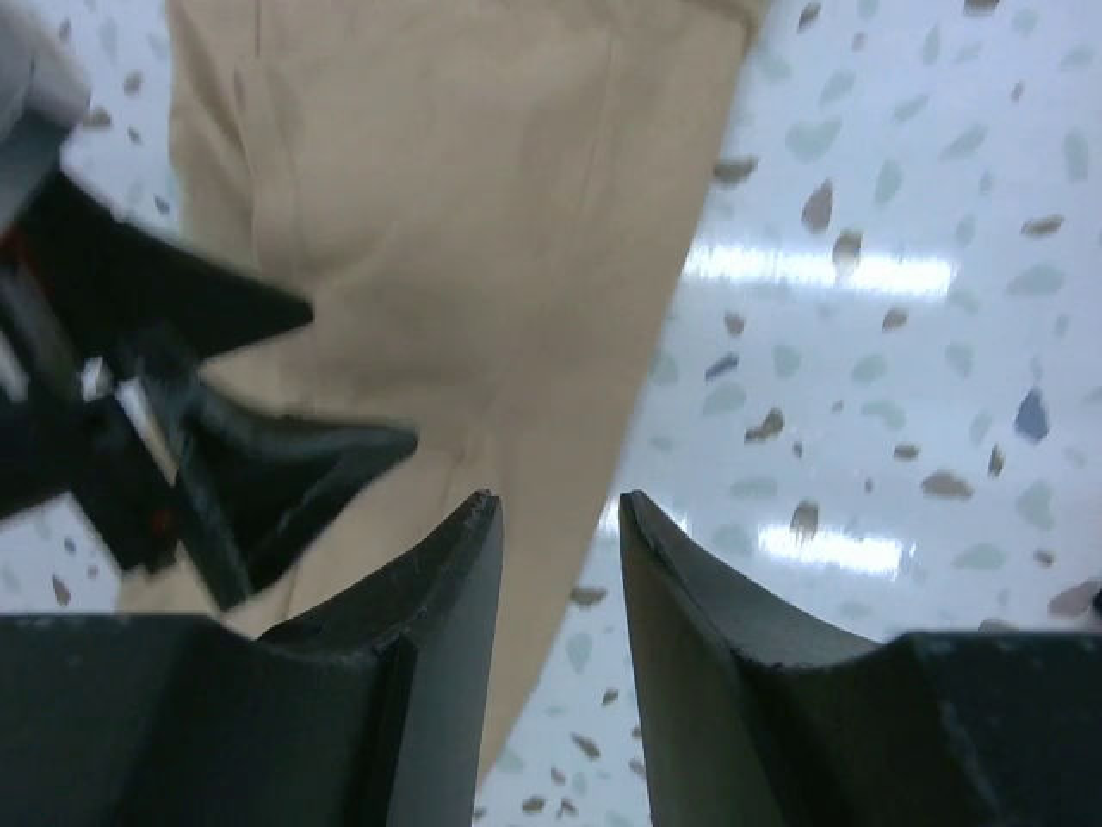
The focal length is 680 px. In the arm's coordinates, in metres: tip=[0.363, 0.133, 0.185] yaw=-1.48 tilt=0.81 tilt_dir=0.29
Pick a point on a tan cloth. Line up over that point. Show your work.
Tan cloth: at (472, 173)
Where the gripper would land: (641, 431)
Offset right in the picture: about -0.077 m
Offset up in the picture: about 0.121 m
Picture right, in the arm's axes = (cos(yaw), sin(yaw)) = (cos(-1.48), sin(-1.48)) = (0.091, -0.996)
Picture up, in the arm's axes = (-sin(yaw), cos(yaw)) = (0.996, 0.091)
Move = offset right * picture right + offset up * picture up = -0.077 * (0.091, -0.996) + 0.121 * (0.996, 0.091) = (0.114, 0.088) m
New position = tip + move = (0.363, 0.133) + (0.114, 0.088) = (0.477, 0.221) m
Length of the move = sqrt(0.114^2 + 0.088^2) = 0.144 m
Lined up to begin with (within 0.02 m)? 0.144 >= 0.02, so no
